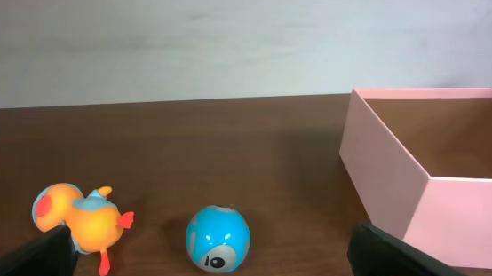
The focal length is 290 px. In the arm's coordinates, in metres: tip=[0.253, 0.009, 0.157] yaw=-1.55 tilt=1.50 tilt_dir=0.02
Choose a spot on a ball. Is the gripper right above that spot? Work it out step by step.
Ball: pixel (218, 229)
Where the gripper would land: below the image
Gap right in the image ≈ -0.001 m
Gap up in the image ≈ 0.107 m
Image right, in the arm's axes = (cos(yaw), sin(yaw)) = (cos(-1.55), sin(-1.55)) = (0.021, -1.000)
Image up, in the arm's axes = (-sin(yaw), cos(yaw)) = (1.000, 0.021)
Move = gap right * image right + gap up * image up = -0.001 * (0.021, -1.000) + 0.107 * (1.000, 0.021) = (0.107, 0.003) m
Target = tip + move = (0.253, 0.009) + (0.107, 0.003) = (0.360, 0.012) m
Length of the move = sqrt(0.107^2 + 0.003^2) = 0.107 m
Lined up (within 0.02 m)? 0.107 >= 0.02, so no
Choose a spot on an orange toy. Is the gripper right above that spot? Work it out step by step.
Orange toy: pixel (91, 216)
Where the gripper would land: below the image
Gap right in the image ≈ -0.122 m
Gap up in the image ≈ 0.133 m
Image right, in the arm's axes = (cos(yaw), sin(yaw)) = (cos(-1.55), sin(-1.55)) = (0.021, -1.000)
Image up, in the arm's axes = (-sin(yaw), cos(yaw)) = (1.000, 0.021)
Move = gap right * image right + gap up * image up = -0.122 * (0.021, -1.000) + 0.133 * (1.000, 0.021) = (0.130, 0.125) m
Target = tip + move = (0.253, 0.009) + (0.130, 0.125) = (0.383, 0.134) m
Length of the move = sqrt(0.130^2 + 0.125^2) = 0.180 m
Lined up (within 0.02 m)? 0.180 >= 0.02, so no
